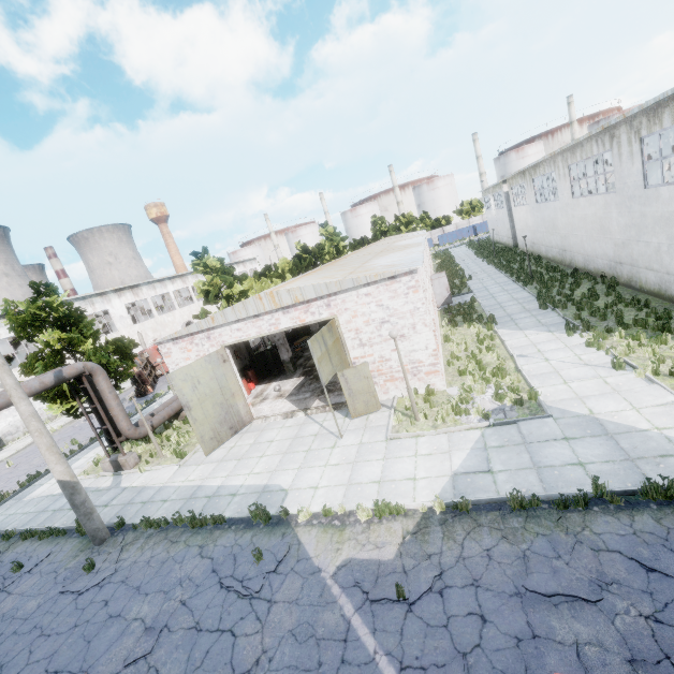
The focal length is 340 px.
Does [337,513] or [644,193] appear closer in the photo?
[337,513]

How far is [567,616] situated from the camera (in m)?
5.51

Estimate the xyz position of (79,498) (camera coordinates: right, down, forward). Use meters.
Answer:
(-8.08, 5.07, 10.76)

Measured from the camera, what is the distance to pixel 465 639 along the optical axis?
18.5 ft

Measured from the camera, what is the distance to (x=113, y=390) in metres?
15.9

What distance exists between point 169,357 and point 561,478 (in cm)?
1613

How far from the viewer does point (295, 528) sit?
9.13 m

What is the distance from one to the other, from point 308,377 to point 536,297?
583 inches

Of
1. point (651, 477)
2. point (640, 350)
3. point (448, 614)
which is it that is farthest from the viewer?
point (640, 350)

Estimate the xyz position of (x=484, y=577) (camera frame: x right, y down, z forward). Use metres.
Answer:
(2.76, 4.52, 6.46)

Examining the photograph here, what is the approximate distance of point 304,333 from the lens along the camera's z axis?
1198 inches

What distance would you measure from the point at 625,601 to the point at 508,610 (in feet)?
5.77

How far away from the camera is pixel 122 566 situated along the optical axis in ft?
32.2

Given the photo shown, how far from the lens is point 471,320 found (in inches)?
772

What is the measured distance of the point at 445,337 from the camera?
18.6 meters

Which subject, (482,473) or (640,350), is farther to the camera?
(640,350)

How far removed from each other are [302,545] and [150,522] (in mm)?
5798

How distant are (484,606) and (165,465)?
13297mm

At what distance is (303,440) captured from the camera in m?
13.4

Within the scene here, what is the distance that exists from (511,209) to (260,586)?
44.7 m

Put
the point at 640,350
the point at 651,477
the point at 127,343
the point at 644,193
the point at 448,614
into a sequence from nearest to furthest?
the point at 448,614 → the point at 651,477 → the point at 640,350 → the point at 644,193 → the point at 127,343

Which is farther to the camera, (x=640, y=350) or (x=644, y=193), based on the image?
(x=644, y=193)

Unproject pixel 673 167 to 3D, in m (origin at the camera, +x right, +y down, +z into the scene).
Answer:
(32.91, -16.54, 33.71)
